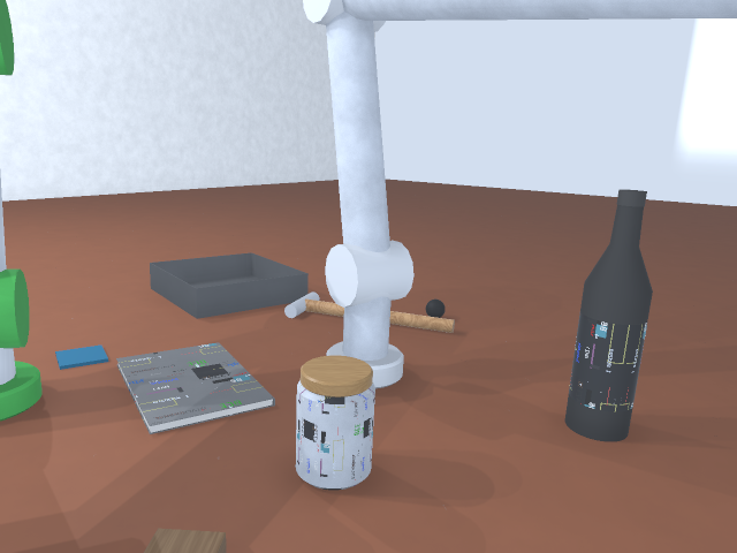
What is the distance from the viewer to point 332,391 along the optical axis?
52.4 cm

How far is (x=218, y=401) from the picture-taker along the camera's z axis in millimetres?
703

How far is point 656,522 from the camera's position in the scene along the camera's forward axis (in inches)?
20.74

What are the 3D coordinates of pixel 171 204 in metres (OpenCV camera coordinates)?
(-0.994, -0.362, 2.766)

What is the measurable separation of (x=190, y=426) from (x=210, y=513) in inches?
6.64

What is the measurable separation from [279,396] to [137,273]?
789 mm

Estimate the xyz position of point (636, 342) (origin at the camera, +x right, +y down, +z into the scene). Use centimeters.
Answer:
(31.4, 7.8, 64.4)

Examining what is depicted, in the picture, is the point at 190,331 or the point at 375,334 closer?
the point at 375,334

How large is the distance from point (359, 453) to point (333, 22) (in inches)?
22.32

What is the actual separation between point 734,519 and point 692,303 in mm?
920

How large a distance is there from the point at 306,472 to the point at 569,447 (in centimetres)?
31.8

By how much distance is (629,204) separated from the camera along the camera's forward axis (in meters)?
0.628

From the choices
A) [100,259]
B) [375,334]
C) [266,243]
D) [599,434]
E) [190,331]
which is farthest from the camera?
[266,243]

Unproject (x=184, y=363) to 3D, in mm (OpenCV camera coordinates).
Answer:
(-272, 129, 815)

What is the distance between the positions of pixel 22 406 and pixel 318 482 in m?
0.394

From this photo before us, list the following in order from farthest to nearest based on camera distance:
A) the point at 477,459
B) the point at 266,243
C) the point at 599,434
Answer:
the point at 266,243 → the point at 599,434 → the point at 477,459

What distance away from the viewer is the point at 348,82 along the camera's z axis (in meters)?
0.754

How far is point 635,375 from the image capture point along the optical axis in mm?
658

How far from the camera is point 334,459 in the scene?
0.538m

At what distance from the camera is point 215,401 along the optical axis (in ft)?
2.304

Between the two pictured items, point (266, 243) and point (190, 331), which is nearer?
point (190, 331)

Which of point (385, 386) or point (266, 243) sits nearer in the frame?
point (385, 386)

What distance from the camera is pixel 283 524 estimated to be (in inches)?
19.67
